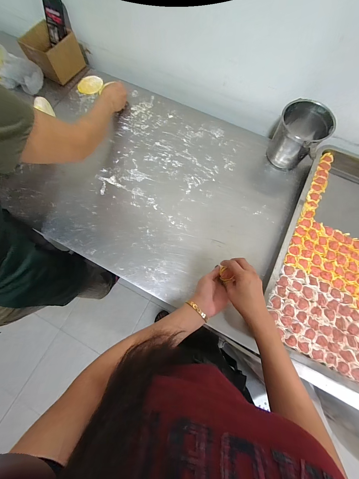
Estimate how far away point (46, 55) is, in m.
0.670
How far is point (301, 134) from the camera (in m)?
0.539
